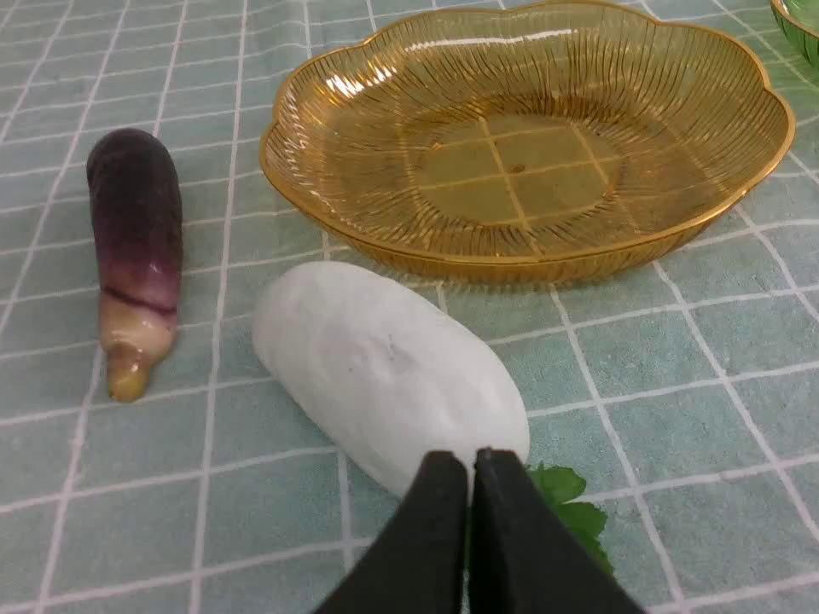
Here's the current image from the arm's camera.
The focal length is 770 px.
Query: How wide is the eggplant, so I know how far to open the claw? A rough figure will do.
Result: Approximately 3 centimetres.
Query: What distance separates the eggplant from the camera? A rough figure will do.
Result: Approximately 32 centimetres.
